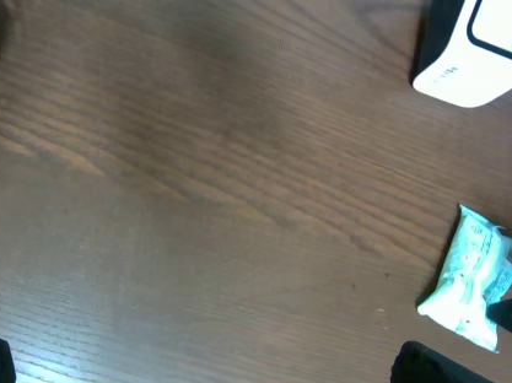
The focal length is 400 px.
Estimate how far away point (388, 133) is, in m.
0.419
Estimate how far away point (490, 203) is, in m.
0.444
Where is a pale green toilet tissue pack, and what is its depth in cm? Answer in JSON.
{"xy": [485, 257], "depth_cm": 42.7}
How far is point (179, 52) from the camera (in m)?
0.375
